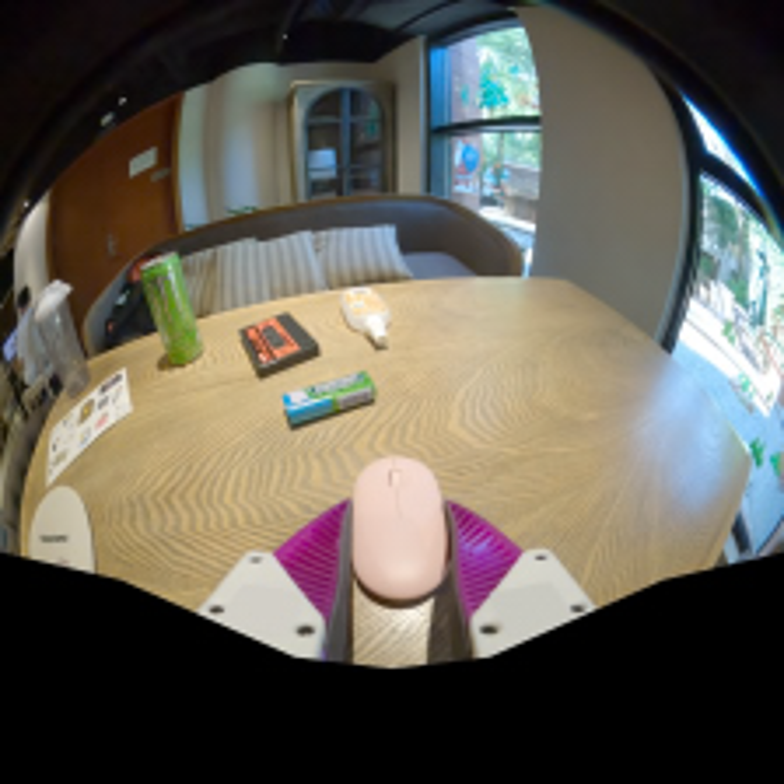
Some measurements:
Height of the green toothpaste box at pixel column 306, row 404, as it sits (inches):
1
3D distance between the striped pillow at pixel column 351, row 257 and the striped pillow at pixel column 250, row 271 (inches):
15
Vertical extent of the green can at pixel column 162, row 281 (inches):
6
